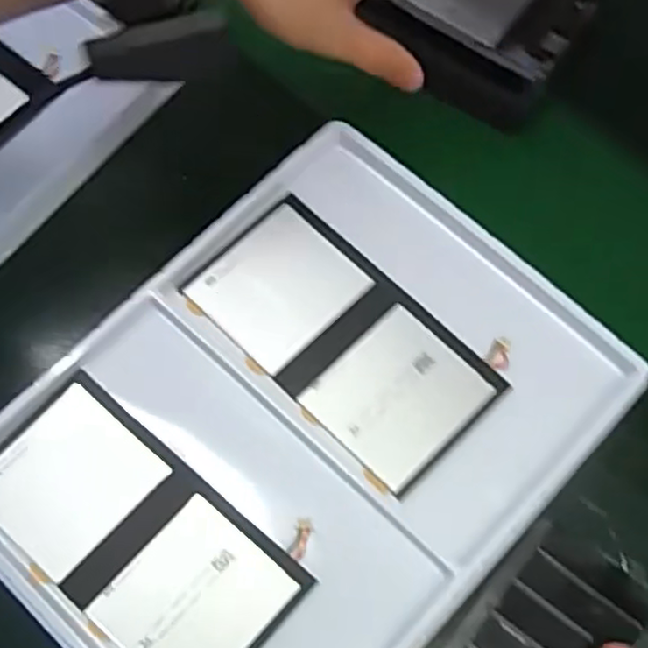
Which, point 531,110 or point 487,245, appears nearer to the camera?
point 487,245

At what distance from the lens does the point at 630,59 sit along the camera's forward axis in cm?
53.2

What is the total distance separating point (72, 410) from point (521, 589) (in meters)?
0.392

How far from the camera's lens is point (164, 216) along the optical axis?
0.505m

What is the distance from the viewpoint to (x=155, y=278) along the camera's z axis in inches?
14.99

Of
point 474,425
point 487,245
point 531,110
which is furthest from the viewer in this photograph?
point 531,110

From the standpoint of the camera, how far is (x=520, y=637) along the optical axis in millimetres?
333

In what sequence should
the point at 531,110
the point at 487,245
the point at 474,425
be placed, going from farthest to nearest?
the point at 531,110, the point at 487,245, the point at 474,425

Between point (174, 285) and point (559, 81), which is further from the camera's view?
point (559, 81)

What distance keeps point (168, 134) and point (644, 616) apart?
42.8 cm

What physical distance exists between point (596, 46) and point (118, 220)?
1.170 ft

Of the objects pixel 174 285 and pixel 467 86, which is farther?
pixel 467 86

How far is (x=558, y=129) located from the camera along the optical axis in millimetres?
482

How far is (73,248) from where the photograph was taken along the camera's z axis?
1.627 ft

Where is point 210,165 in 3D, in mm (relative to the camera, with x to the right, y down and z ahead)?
(-82, -106, 496)

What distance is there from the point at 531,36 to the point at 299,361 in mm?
290

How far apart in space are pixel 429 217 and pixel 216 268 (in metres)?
0.128

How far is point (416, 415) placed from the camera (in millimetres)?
359

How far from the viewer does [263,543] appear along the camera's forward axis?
0.325 metres

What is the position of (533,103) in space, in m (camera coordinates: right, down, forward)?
(0.137, -0.137, 0.487)

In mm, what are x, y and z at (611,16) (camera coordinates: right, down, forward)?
(198, -204, 530)

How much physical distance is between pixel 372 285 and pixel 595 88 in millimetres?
245

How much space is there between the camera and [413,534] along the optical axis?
0.326 metres
